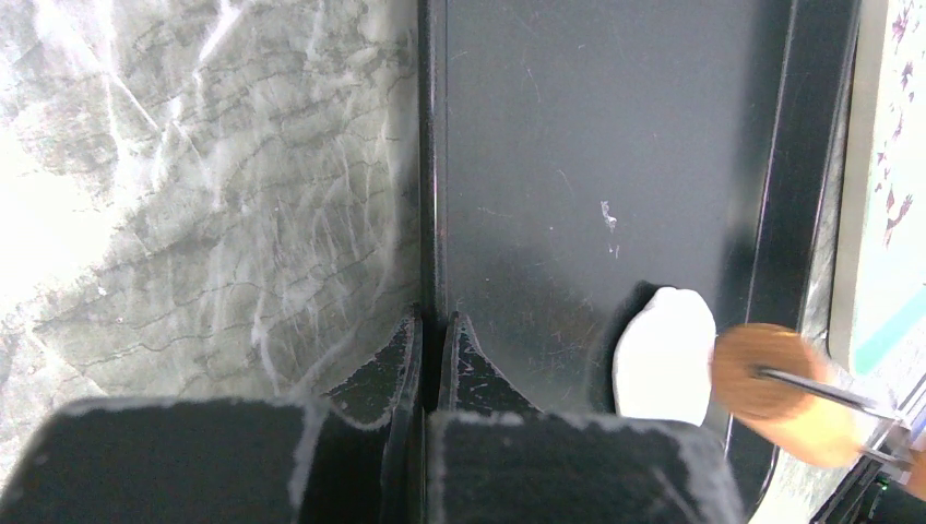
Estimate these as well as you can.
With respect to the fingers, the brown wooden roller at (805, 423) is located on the right.
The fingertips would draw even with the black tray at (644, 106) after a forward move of 9.5 cm.
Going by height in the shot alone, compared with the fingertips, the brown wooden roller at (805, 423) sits lower.
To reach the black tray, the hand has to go right.
